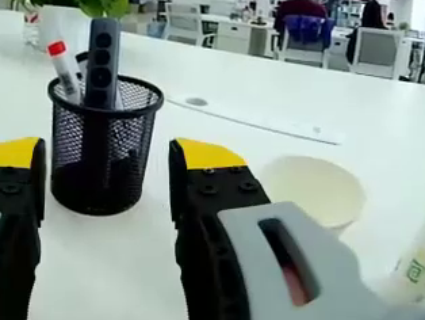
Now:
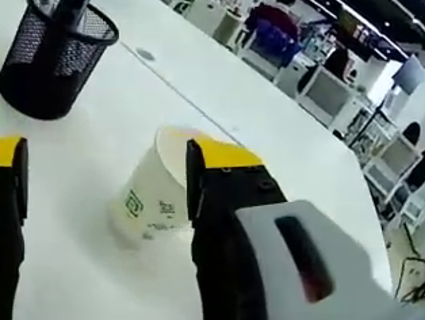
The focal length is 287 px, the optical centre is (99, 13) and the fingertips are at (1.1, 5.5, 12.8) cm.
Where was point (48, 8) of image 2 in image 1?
[76, 97]
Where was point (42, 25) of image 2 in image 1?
[77, 116]
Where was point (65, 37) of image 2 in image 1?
[107, 119]
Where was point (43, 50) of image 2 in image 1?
[89, 142]
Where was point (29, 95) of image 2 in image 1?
[89, 194]
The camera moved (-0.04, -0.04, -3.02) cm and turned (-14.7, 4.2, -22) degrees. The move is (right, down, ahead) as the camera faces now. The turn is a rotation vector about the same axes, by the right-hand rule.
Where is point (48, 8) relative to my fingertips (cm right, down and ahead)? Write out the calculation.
Same point in image 1: (76, 97)
Lens distortion: small
Corrected for the turn = (76, 97) rotated by (14.7, -4.2, 22) degrees = (41, 5)
Shift in x = 41 − 48 = -7 px, too small to triangulate
Depth by eye ≈ 26.6 cm
Right of the camera = (x − centre x) × depth / focal length = (48 − 99) × 26.6 / 287 = -4.7 cm
Down from the camera = (y − centre y) × depth / focal length = (8 − 13) × 26.6 / 287 = -0.5 cm
Offset = (right, down, depth) − fingertips = (-4.7, -0.5, 26.6) − (1.1, 5.5, 12.8) = (-5.8, -6.0, 13.8) cm
Between the fingers? no
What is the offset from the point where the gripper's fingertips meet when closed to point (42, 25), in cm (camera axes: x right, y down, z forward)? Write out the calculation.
Same point in image 1: (77, 116)
Lens distortion: small
Corrected for the turn = (77, 116) rotated by (14.7, -4.2, 22) degrees = (36, 22)
Shift in x = 36 − 42 = -6 px, too small to triangulate
Depth by eye ≈ 22.5 cm
Right of the camera = (x − centre x) × depth / focal length = (42 − 99) × 22.5 / 287 = -4.5 cm
Down from the camera = (y − centre y) × depth / focal length = (25 − 13) × 22.5 / 287 = 0.9 cm
Offset = (right, down, depth) − fingertips = (-4.5, 0.9, 22.5) − (1.1, 5.5, 12.8) = (-5.6, -4.6, 9.7) cm
Between the fingers? no
